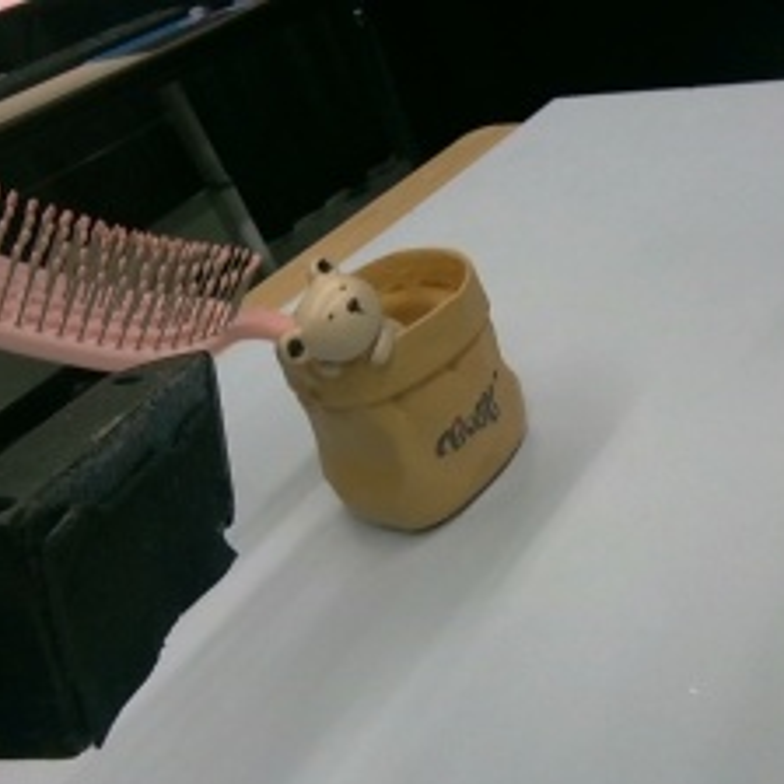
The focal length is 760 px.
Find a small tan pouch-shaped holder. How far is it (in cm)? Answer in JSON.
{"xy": [418, 414], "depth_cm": 26.0}
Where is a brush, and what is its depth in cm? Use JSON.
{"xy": [71, 288], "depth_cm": 21.2}
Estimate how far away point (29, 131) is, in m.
1.02
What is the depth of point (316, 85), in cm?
233.0
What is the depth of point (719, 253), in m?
0.38
